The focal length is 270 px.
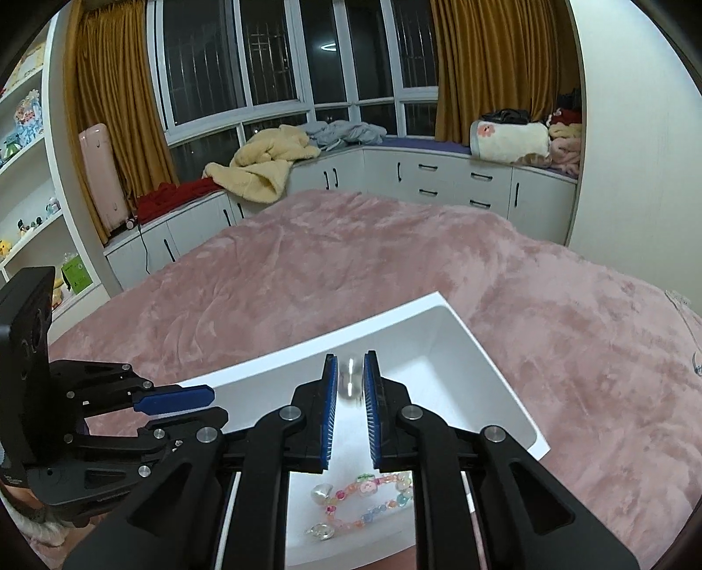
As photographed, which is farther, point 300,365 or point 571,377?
point 571,377

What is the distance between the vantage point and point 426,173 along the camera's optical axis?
5.025ft

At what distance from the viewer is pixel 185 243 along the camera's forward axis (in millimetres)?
1136

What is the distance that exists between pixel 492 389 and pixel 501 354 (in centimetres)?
13.3

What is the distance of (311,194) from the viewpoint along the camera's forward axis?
3.015 ft

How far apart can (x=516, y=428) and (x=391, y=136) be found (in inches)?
95.78

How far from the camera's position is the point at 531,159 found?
1008mm

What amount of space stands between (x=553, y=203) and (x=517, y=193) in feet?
0.702

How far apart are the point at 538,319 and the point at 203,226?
1376mm

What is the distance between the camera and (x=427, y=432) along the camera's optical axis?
0.070 metres

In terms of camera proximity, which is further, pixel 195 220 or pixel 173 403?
pixel 195 220

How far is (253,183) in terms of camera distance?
4.137 ft

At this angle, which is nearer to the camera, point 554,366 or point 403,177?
point 554,366

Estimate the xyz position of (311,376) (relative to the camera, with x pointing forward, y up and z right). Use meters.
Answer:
(0.241, -0.079, -0.037)

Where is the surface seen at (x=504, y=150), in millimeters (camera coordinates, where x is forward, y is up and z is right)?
(1075, 720, 782)

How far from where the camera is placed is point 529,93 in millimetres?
1078

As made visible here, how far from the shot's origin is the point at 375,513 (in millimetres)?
195
